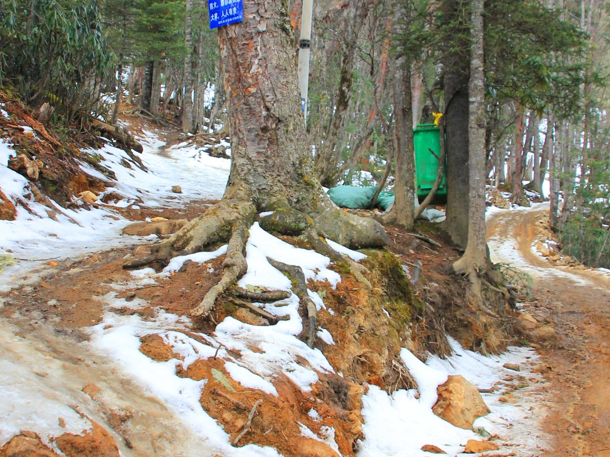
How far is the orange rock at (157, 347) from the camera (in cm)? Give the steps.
Opposite edges: (143, 336), (175, 358)
Physical size ≈ 21.4 cm
Size in pixels = sqrt((175 - 143)^2 + (358 - 336)^2) = 39 px
Focal length ≈ 620 px
Distance from the camera = focal length * physical size / size in pixels = 620 * 21.4 / 39 = 340.2 cm
